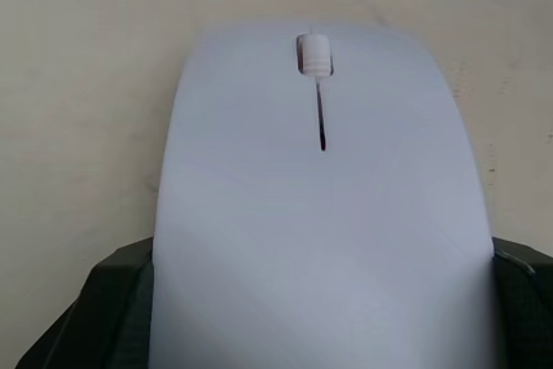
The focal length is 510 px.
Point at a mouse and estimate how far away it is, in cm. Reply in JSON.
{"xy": [328, 363], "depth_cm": 7.1}
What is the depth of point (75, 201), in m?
0.105
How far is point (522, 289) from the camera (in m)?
0.075
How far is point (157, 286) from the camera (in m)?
0.080
